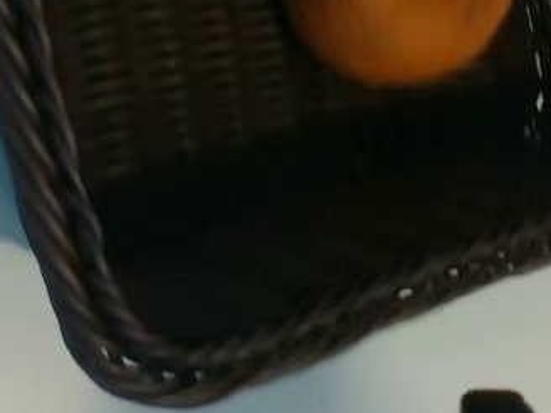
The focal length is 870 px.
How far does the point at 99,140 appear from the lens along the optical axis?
188 mm

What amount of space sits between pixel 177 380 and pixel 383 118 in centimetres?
9.5

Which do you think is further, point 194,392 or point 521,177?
point 521,177

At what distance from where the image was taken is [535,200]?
20.3cm

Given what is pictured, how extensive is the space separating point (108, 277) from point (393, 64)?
86 mm

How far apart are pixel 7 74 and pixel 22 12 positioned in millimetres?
10

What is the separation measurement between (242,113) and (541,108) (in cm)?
9.2

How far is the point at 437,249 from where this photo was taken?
0.184 meters

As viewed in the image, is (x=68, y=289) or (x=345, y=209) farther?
(x=345, y=209)

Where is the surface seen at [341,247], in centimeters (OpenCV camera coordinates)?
(1.4, 0.9, 18.8)

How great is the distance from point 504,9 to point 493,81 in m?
0.035

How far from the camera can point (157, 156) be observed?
0.194 meters

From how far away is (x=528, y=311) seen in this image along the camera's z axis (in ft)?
0.905

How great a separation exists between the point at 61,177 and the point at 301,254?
6.2cm

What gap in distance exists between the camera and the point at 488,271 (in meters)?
0.188

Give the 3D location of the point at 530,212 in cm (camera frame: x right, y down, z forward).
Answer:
(5.8, 0.1, 19.8)

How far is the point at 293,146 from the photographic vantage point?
0.685 feet

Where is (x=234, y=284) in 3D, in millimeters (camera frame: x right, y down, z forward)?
(-8, 16, 179)

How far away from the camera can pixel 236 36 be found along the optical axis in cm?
20.0

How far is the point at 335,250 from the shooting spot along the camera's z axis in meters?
0.187
